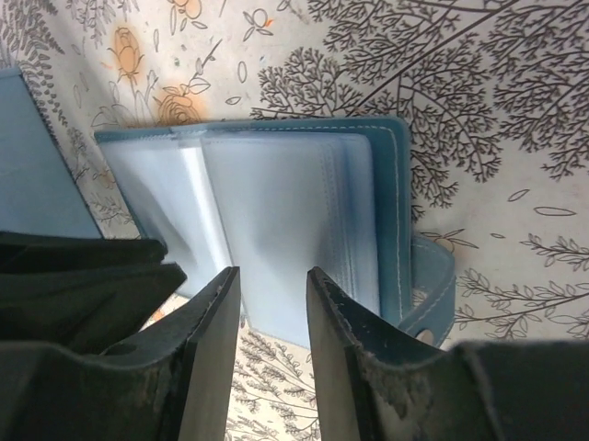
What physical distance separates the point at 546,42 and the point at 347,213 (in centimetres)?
7.0

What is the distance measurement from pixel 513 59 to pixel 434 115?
0.91 inches

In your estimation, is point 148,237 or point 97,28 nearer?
point 97,28

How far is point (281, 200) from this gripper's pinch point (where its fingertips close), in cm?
2.8

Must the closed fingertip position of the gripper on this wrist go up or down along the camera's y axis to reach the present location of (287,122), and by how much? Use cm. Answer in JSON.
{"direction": "up", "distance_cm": 5.4}

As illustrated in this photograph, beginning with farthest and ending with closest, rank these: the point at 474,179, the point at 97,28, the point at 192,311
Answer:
the point at 97,28, the point at 474,179, the point at 192,311

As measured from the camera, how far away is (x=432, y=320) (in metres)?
0.136

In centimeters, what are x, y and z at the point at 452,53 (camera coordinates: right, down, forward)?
(4.2, -4.4, 10.7)

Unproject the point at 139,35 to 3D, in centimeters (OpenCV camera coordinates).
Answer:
(-6.5, -7.8, 16.4)

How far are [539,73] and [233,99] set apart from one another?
100 mm

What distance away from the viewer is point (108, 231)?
25.8 cm

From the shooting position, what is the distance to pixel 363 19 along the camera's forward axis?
0.378 ft

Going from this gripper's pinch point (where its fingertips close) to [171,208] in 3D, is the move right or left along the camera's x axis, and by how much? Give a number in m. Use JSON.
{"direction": "left", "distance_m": 0.053}

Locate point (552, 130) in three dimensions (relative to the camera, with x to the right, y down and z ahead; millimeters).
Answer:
(65, -23, 103)

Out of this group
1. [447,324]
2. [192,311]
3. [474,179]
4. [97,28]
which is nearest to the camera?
[192,311]

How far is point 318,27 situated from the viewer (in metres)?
0.123

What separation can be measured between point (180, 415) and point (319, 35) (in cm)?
11.1

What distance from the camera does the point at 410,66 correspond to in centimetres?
11.4

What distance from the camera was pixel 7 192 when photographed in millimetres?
220

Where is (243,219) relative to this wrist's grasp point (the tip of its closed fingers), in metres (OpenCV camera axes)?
(-0.013, -0.021, 0.017)

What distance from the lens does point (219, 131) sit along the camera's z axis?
15.7 centimetres

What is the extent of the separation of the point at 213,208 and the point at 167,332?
0.323 ft

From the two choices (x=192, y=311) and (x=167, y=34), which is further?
(x=167, y=34)

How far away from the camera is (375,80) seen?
0.121 m

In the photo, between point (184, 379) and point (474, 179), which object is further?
point (474, 179)

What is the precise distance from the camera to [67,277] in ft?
0.528

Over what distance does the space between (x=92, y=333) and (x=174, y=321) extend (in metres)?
0.108
